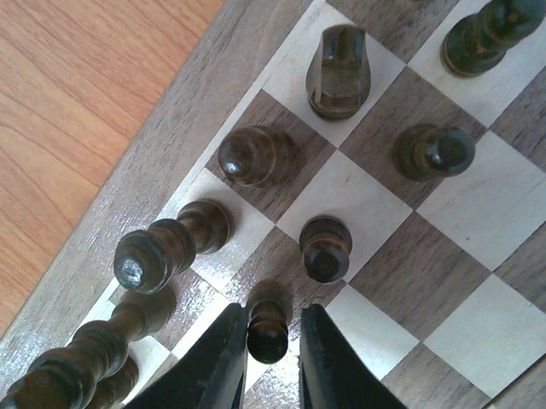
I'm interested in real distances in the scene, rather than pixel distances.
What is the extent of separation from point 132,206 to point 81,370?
55mm

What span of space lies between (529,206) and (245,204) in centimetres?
8.4

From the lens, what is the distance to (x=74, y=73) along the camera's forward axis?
0.137 meters

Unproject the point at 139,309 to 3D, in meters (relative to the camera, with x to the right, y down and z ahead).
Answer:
(-0.041, 0.032, 0.102)

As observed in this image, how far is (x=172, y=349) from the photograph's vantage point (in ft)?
0.394

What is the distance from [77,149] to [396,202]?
13.0 centimetres

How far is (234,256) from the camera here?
0.111m

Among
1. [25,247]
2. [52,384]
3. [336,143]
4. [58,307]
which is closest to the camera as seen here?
[52,384]

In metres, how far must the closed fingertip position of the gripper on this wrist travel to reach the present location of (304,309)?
0.011

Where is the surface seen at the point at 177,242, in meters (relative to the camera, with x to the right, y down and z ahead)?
(-0.021, 0.009, 0.075)

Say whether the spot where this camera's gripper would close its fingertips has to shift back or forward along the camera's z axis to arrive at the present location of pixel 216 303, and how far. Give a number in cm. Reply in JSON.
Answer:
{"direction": "forward", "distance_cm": 2.0}

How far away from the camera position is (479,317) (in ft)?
0.334

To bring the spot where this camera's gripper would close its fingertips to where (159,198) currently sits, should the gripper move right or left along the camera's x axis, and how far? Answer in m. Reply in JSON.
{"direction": "left", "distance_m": 0.039}

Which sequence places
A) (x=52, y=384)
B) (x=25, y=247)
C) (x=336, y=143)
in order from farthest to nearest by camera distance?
1. (x=25, y=247)
2. (x=336, y=143)
3. (x=52, y=384)

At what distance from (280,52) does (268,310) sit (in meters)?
0.077

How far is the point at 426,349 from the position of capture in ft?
0.346

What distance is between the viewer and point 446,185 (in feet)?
0.322

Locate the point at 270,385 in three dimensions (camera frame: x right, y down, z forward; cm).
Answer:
(-0.1, 6.3, 11.6)

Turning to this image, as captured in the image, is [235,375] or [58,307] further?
[58,307]

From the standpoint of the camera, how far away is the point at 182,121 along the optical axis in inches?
4.25

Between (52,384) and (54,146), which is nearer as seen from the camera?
(52,384)

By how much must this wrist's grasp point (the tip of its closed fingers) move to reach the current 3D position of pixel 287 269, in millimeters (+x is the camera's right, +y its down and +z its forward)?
(3, -12, 14)

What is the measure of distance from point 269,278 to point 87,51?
11.7cm

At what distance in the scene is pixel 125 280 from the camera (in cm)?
6.6

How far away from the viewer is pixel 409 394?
0.356 ft

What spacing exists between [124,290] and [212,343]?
7.0 centimetres

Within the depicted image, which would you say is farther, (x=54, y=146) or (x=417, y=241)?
(x=54, y=146)
